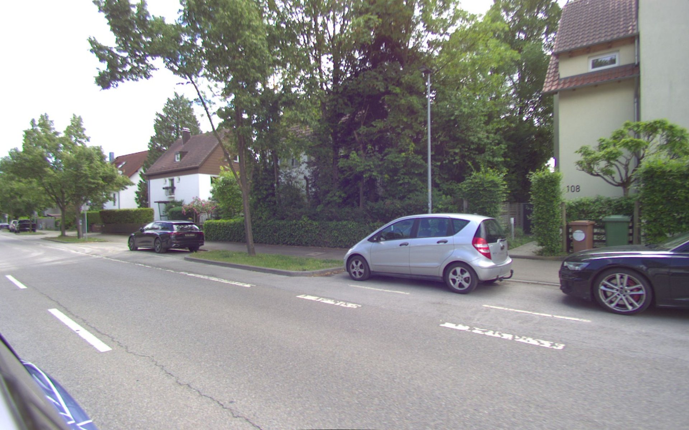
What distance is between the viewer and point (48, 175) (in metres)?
27.0

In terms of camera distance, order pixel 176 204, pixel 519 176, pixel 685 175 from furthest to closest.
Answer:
pixel 176 204, pixel 519 176, pixel 685 175

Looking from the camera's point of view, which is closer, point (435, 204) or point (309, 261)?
point (309, 261)

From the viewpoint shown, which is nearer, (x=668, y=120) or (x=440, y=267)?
(x=440, y=267)

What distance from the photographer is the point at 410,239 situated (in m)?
7.73

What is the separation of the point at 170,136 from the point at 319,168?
33.2 metres

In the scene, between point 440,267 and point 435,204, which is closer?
point 440,267

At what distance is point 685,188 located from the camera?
8.17 m

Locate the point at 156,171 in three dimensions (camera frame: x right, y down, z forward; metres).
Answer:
(-20.24, -4.63, 39.77)

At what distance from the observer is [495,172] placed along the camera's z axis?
43.5 ft

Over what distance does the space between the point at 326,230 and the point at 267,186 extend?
4852 mm

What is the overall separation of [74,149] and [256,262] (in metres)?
24.9

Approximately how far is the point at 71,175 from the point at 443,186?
2689 centimetres

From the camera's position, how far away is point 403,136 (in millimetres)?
13337

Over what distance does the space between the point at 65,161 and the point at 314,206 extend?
87.6 feet

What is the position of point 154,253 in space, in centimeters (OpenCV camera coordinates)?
(-833, 175, 1616)

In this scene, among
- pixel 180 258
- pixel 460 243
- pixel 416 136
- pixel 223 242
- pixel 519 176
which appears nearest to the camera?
pixel 460 243

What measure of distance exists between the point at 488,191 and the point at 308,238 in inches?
318

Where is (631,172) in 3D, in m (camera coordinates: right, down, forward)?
(8.42, -1.14, 10.30)

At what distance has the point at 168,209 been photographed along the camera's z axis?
120 ft

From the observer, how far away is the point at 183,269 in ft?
34.7

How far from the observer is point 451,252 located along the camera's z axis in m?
7.14

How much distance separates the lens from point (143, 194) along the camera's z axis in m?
46.2
